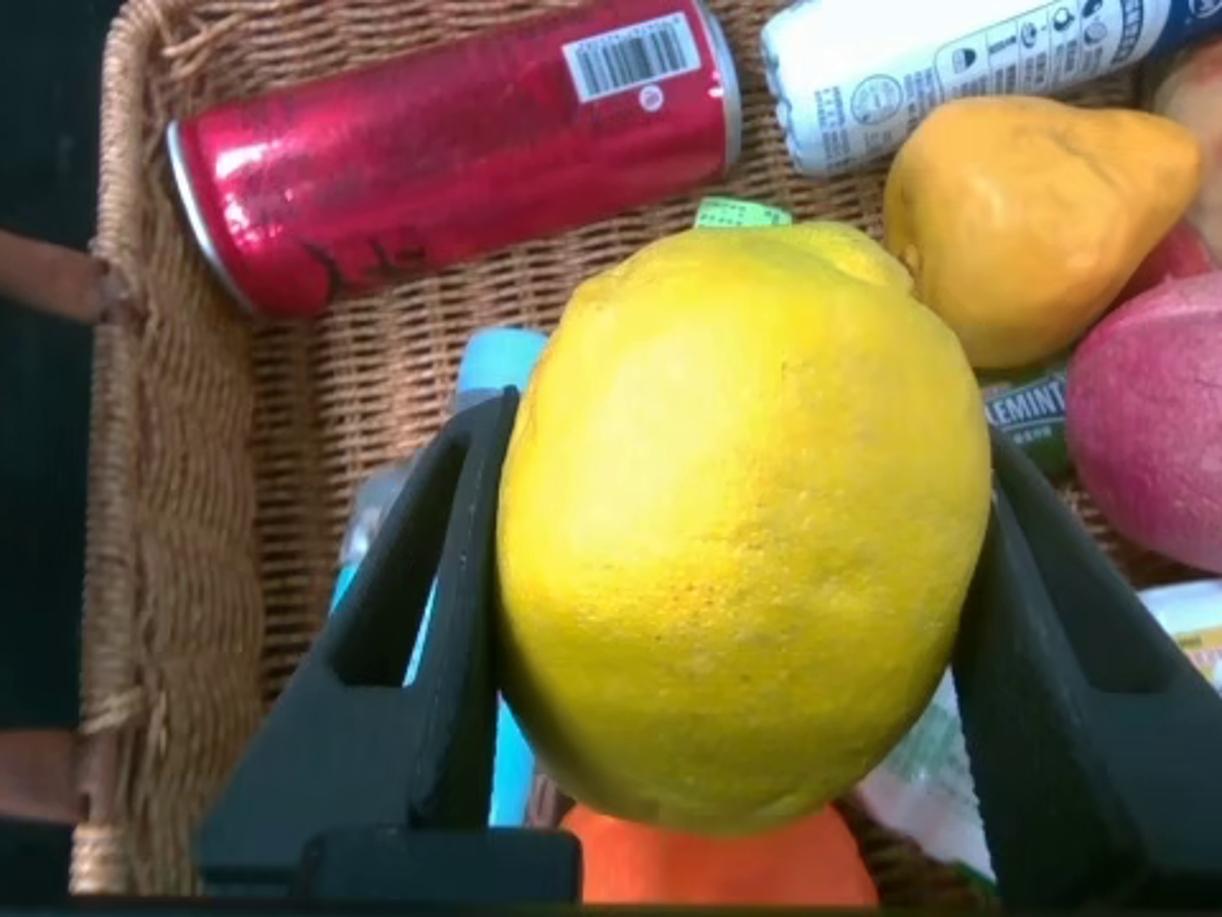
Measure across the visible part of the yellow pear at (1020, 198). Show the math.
Real size ≈ 6.6 cm
Opposite edges: (927, 118), (1124, 287)
Size in pixels = √((1124 − 927)² + (287 − 118)²) = 260 px
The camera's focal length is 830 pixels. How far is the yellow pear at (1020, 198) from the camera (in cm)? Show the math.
Depth = focal length × real size / size in pixels = 830 × 6.6 / 260 = 21.1 cm
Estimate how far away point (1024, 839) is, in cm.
9.4
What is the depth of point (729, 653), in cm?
8.9
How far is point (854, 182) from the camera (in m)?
0.27
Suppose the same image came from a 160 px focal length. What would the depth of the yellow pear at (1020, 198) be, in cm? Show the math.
Depth = focal length × real size / size in pixels = 160 × 6.6 / 260 = 4.1 cm
